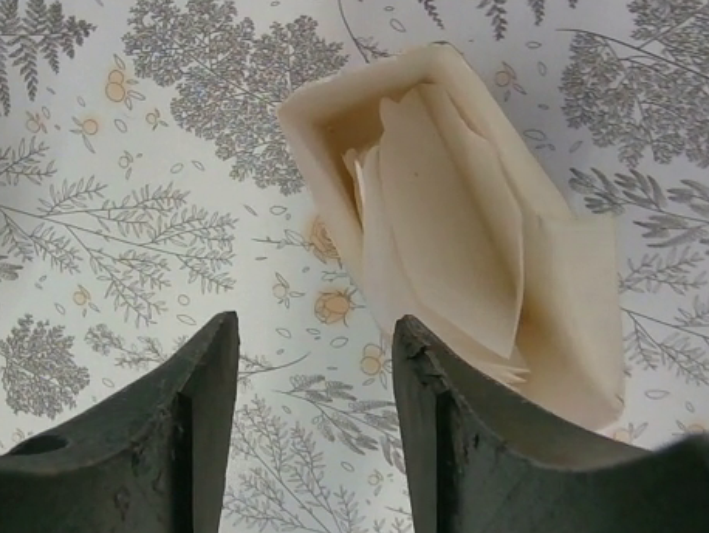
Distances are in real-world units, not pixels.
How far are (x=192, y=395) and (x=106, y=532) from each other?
3.8cm

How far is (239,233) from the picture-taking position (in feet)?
1.07

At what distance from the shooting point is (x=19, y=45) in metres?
0.32

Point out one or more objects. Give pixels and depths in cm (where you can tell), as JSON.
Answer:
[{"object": "carton", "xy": [573, 335], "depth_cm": 21.0}, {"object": "coffee filter", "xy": [441, 217]}]

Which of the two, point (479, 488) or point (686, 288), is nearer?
point (479, 488)

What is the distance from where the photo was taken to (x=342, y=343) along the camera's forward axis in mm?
333

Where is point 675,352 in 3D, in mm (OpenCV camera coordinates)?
(166, 44, 322)

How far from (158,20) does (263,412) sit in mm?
221

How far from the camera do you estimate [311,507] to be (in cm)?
35.1

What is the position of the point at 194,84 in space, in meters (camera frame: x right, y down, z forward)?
(-0.085, -0.096, 0.315)

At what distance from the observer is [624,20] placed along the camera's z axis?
29.6 centimetres

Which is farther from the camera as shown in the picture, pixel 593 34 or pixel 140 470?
pixel 593 34

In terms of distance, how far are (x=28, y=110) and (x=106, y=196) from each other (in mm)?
64

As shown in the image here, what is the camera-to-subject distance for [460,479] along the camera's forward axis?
0.261 ft

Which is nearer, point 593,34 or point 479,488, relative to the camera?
point 479,488

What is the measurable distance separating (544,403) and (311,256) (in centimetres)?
15.3

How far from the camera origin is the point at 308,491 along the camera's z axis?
1.147 ft

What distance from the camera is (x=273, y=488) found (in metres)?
0.35
